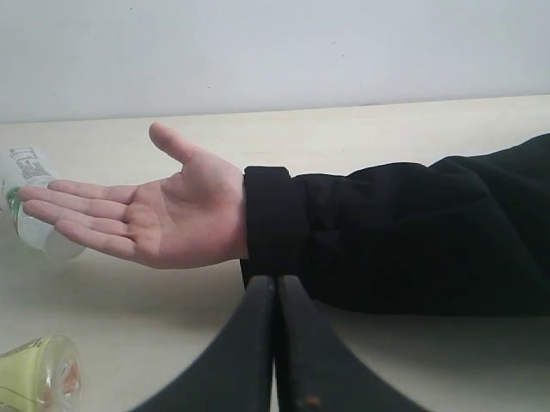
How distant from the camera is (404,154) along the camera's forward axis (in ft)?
1.78

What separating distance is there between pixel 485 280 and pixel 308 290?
0.11 metres

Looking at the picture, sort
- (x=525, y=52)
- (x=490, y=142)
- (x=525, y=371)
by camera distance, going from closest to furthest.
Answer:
1. (x=525, y=371)
2. (x=490, y=142)
3. (x=525, y=52)

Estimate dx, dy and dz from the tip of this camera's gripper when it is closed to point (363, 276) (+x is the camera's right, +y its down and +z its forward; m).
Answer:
(0.057, 0.023, 0.155)

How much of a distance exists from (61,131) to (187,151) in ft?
1.43

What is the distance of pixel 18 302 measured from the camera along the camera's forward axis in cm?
36.9

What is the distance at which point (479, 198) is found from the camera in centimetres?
25.5

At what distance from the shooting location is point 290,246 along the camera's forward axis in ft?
0.92

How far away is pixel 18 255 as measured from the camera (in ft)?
1.38

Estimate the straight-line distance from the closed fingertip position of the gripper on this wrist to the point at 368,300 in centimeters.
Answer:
18.0

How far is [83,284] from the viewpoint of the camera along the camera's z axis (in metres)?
0.38

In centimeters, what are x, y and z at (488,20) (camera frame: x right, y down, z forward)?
(30.8, -24.3, 61.4)

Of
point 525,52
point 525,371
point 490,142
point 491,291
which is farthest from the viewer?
point 525,52

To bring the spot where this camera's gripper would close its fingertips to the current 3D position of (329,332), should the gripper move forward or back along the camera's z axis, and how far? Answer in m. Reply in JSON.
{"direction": "back", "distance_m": 0.033}

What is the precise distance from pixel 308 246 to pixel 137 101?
0.49 metres

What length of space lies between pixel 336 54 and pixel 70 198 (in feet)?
1.48

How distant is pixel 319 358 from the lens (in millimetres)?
77

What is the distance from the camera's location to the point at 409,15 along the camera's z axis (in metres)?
0.61

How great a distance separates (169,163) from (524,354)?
0.43 metres

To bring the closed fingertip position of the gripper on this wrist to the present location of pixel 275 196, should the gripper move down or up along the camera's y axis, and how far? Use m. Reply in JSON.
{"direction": "up", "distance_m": 0.028}

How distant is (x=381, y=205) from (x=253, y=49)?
42.6 centimetres

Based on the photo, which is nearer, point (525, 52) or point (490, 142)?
point (490, 142)

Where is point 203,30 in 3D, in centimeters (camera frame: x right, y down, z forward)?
(-10.2, -22.9, 61.3)

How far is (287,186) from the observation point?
29.5 centimetres

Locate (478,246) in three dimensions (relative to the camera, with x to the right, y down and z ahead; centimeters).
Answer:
(12.0, 3.4, 25.1)

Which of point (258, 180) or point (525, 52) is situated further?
point (525, 52)

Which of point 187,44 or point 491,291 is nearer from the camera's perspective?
point 491,291
